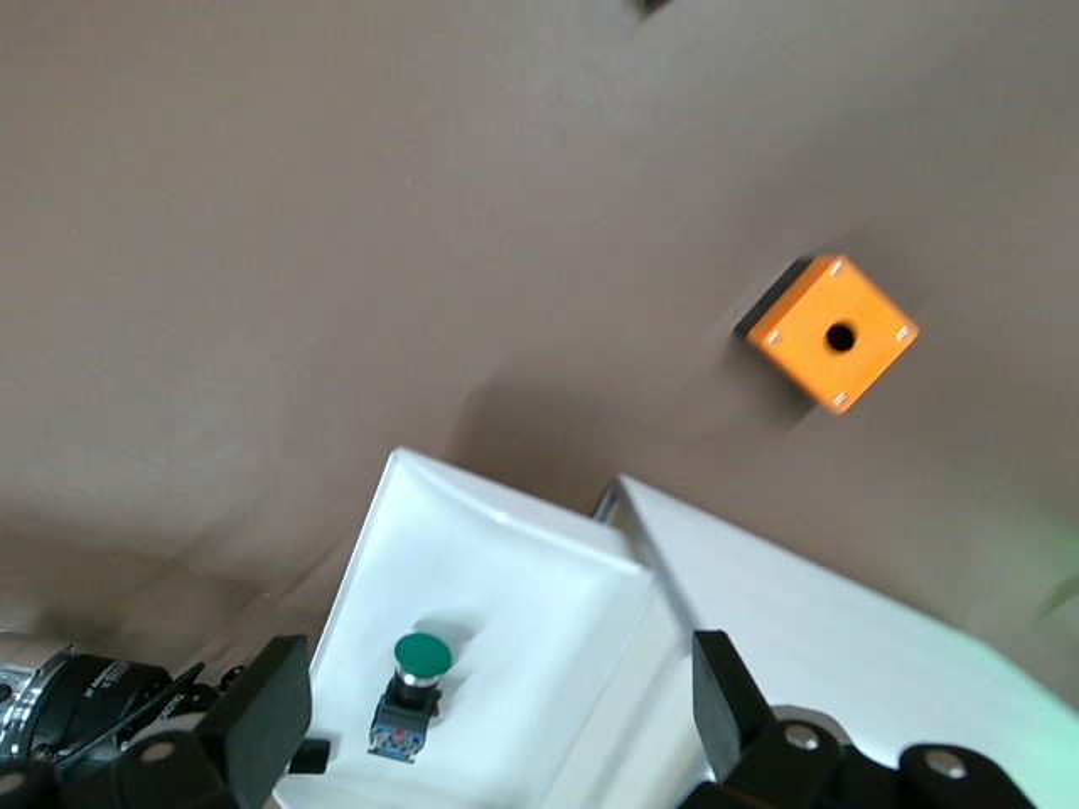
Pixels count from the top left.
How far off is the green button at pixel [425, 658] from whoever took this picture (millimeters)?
Around 415 mm
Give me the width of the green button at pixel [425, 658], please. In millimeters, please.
Around 36 mm
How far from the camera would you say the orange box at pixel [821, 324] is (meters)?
Around 0.420 m
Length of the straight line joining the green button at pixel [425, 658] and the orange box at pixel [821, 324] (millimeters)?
Around 333 mm
